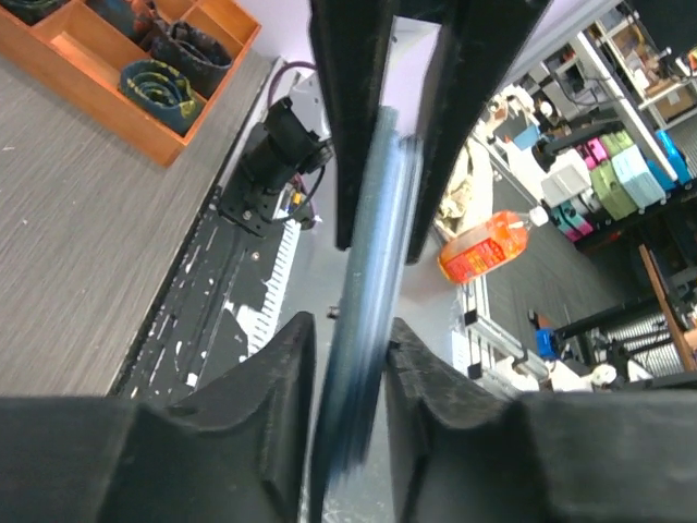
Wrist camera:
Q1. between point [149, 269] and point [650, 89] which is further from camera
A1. point [650, 89]

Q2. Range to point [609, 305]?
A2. 460.7 cm

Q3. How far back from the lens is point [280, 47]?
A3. 82.1 cm

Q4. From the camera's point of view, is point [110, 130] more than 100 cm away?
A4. no

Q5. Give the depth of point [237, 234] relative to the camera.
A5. 57.5 cm

